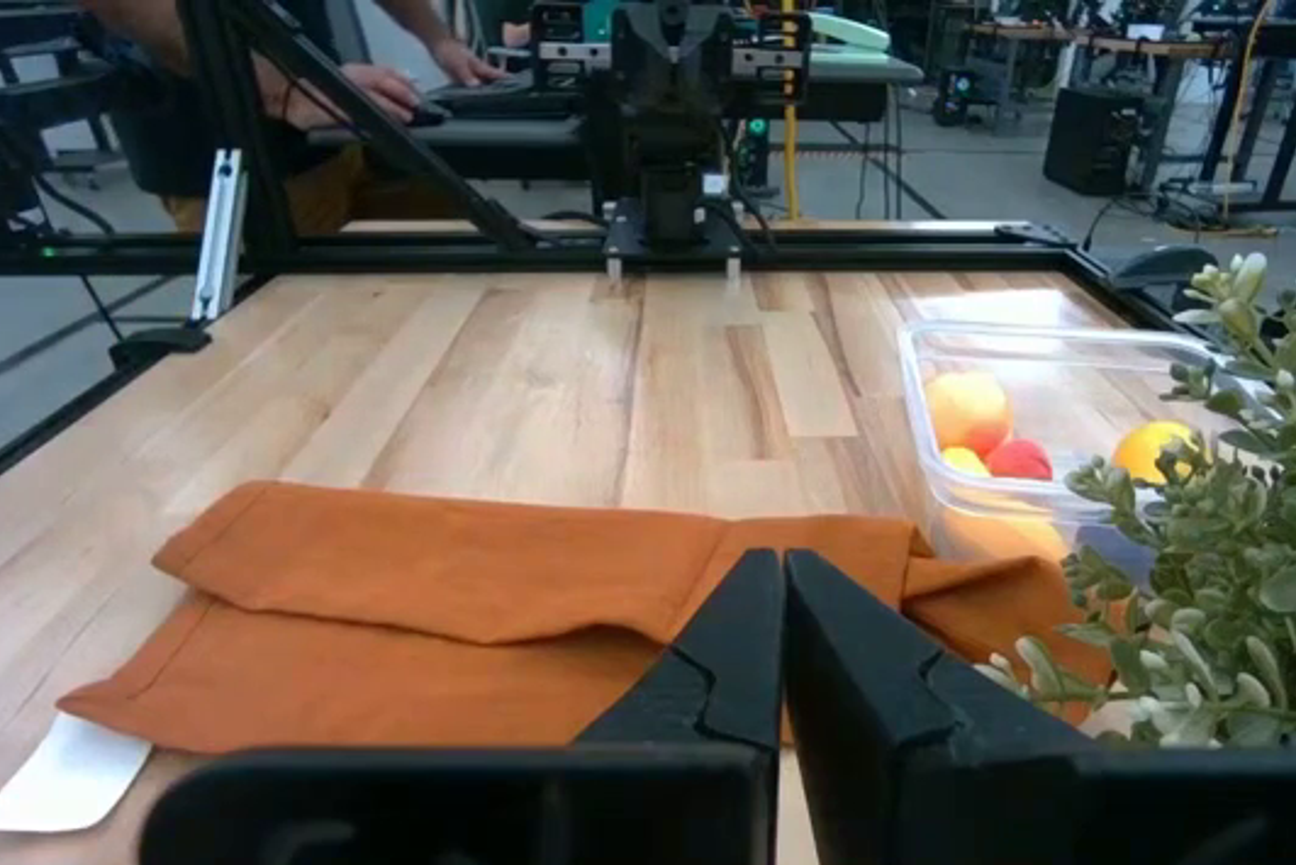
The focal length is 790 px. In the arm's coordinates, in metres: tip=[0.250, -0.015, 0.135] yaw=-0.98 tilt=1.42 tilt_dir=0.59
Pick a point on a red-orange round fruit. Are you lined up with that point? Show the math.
Red-orange round fruit: pixel (970, 408)
Where the gripper would land if lowered straight down: below the picture
Gap right in the picture ≈ 0.119 m
Gap up in the picture ≈ 0.271 m
Picture right, in the arm's axes = (cos(yaw), sin(yaw)) = (cos(-0.98), sin(-0.98)) = (0.557, -0.830)
Picture up, in the arm's axes = (-sin(yaw), cos(yaw)) = (0.830, 0.557)
Move = gap right × picture right + gap up × picture up = 0.119 × (0.557, -0.830) + 0.271 × (0.830, 0.557) = (0.291, 0.052) m
Target = tip + move = (0.250, -0.015) + (0.291, 0.052) = (0.541, 0.037) m
Length of the move = √(0.291² + 0.052²) = 0.296 m
Lined up (within 0.02 m)? 0.296 ≥ 0.02, so no
